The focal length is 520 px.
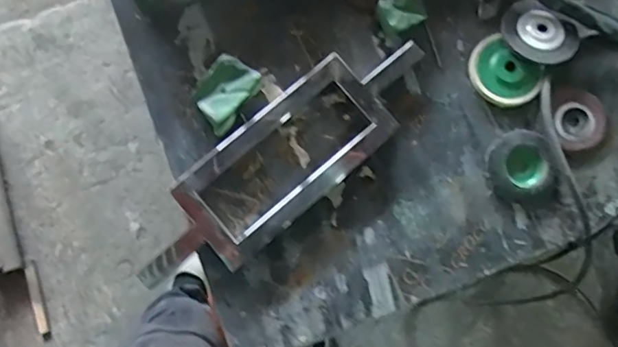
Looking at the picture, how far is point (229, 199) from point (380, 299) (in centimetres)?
22.7

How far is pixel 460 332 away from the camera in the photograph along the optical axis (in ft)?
4.45

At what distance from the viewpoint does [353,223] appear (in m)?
0.66

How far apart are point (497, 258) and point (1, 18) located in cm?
155.7

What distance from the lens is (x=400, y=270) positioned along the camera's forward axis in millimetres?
650

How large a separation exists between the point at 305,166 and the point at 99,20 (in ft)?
3.53

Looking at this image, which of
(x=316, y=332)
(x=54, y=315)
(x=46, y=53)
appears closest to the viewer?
(x=316, y=332)

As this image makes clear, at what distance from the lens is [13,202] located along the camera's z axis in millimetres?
1417

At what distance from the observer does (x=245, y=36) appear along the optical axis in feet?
2.25

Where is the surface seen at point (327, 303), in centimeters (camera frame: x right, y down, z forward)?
(2.3, 16.1, 64.1)

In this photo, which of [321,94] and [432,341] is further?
[432,341]

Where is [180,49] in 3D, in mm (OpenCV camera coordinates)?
(-165, -160, 667)

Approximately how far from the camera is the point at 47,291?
1.39 m

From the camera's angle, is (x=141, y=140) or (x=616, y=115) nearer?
(x=616, y=115)

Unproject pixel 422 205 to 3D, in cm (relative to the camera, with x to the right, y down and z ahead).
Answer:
(14.5, 4.1, 66.2)

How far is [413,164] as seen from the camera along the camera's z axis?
26.29 inches

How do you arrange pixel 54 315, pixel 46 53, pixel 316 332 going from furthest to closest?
pixel 46 53 > pixel 54 315 > pixel 316 332

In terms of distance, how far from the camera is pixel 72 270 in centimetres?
140.1

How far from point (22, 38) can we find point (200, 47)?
1.11 metres

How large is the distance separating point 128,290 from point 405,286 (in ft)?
3.10

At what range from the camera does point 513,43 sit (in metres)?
0.67

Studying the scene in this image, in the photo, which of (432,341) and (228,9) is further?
(432,341)

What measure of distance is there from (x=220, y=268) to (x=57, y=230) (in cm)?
97.0
